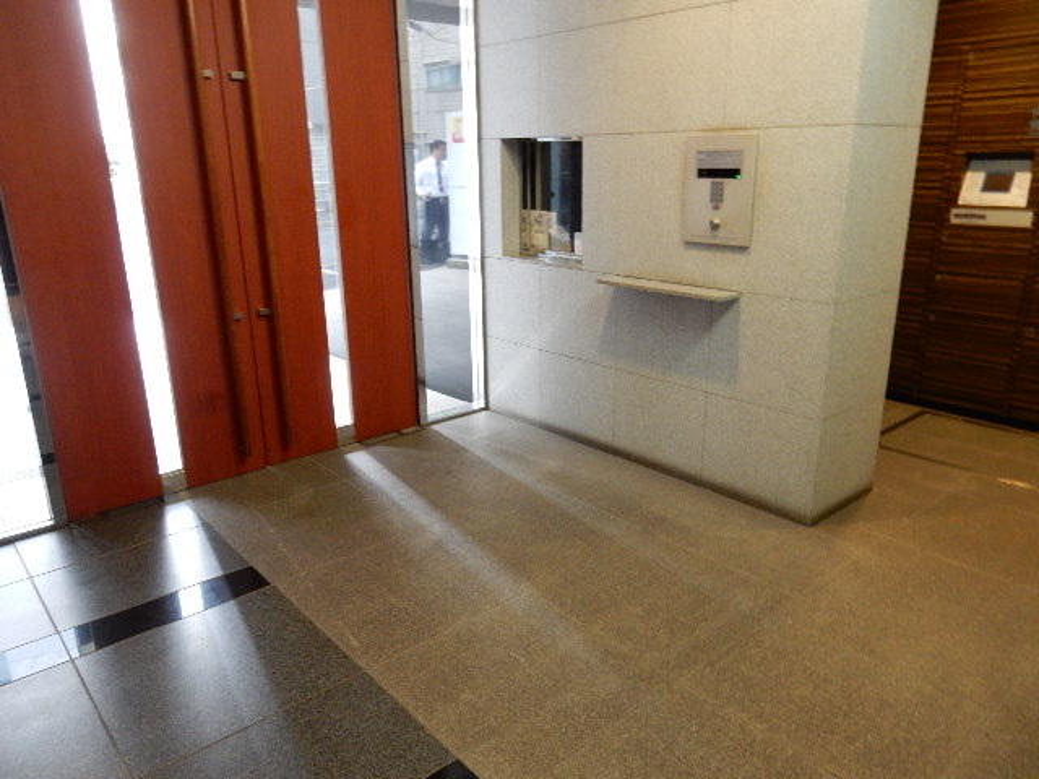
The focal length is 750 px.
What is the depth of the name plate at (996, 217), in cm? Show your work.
Endpoints: (949, 217), (1033, 219)
True span ≈ 41.7 cm
Apparent span = sqrt((1033 - 949)^2 + (219 - 217)^2) = 84 px
Depth = focal length * true span / apparent span = 750 * 41.7 / 84 = 372.3 cm
